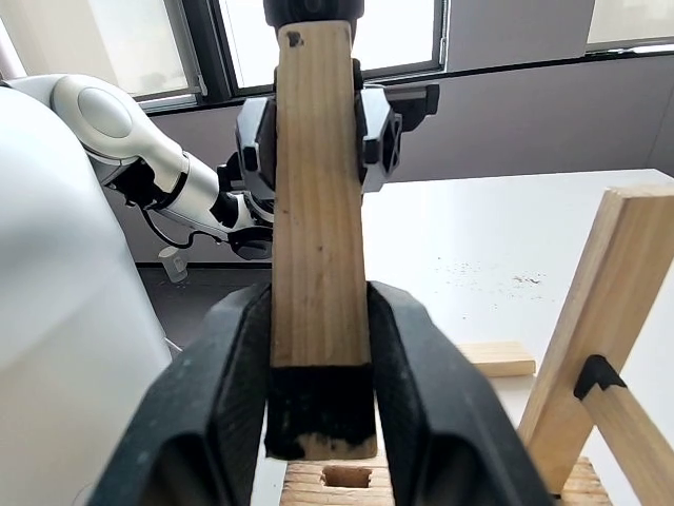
Q1. I need to know: is the crossbar at (495, 357) nearer the camera than the spot at pixel (486, 322) is?
A1. Yes.

Q2. I need to know: is the spot at pixel (592, 339) nearer the camera than the spot at pixel (299, 117) is?
A2. No.

Q3. I need to know: is the spot at pixel (472, 213) nearer the camera than the spot at pixel (360, 171) is?
A3. No.

Q4. I need to know: is the spot at pixel (639, 452) nearer the camera than the spot at pixel (336, 197) is?
A4. No.

